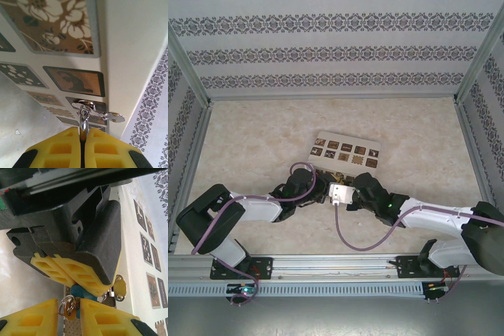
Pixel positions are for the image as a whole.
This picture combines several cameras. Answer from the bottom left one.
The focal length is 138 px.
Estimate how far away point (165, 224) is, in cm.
50.5
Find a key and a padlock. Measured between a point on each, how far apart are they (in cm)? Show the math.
Key: at (70, 314), depth ≈ 9.4 cm
Padlock: at (78, 291), depth ≈ 9.8 cm
Gap across the image ≈ 1.6 cm
Depth gap = 9.8 - 9.4 = 0.4 cm
Total distance = √(gap across the image² + depth gap²) = √(1.6² + 0.4²) = 1.6 cm
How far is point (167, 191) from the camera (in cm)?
49.7
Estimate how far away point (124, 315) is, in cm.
6.7
